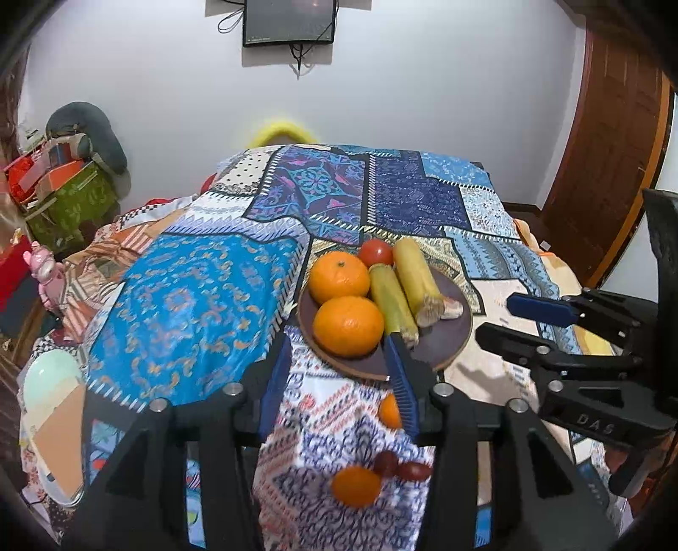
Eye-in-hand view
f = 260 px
Check whether the distance from the camera to the blue patchwork cloth at [190, 305] exceeds 160 millimeters. Write 1 for yes and 0 for no.
1
Judging from the image, how far is the surface at [524, 153] from the red tomato at [375, 251]? Roughly is fine.
1939 millimeters
For the log: distance between the blue patchwork cloth at [190, 305] and the dark brown plate at [451, 339]? Roughly is fine.
271 millimeters
Which is the far one, the red tomato at [375, 251] or the dark brown plate at [451, 339]?
the red tomato
How much larger is the depth of the surface at [437, 211] than that of the surface at [162, 254]? Roughly is fine.
190 millimeters
